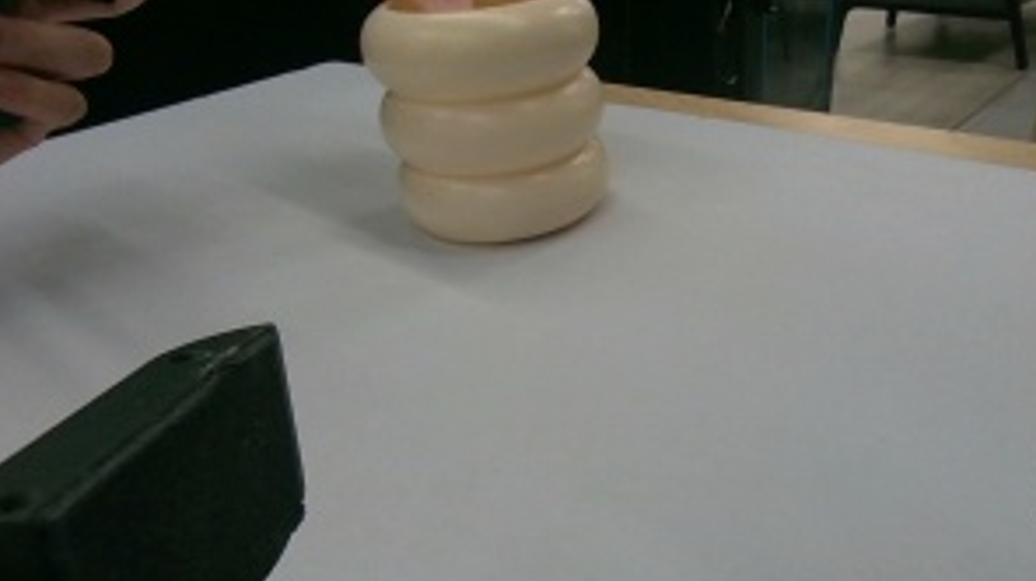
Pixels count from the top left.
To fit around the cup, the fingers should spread 3.8 inches.
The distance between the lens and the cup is 12.4 inches.
